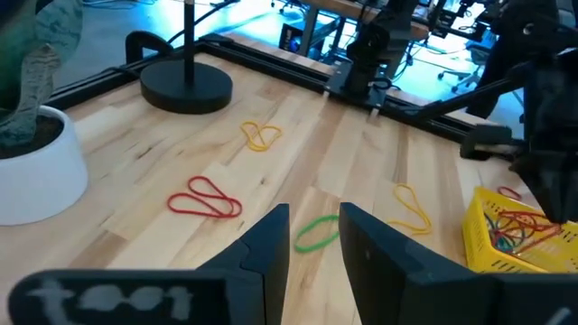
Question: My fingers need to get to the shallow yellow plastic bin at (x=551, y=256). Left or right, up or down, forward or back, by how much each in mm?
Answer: Right by 326 mm, down by 183 mm, forward by 216 mm.

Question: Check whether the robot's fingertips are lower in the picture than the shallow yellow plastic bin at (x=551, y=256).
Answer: No.

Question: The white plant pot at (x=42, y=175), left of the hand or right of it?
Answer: Left.

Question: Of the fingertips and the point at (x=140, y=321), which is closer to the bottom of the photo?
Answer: The point at (x=140, y=321).

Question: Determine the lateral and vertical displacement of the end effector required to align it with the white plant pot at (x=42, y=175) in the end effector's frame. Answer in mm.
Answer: Left by 230 mm, down by 40 mm.

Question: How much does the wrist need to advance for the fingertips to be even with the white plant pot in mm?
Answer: Roughly 140 mm.

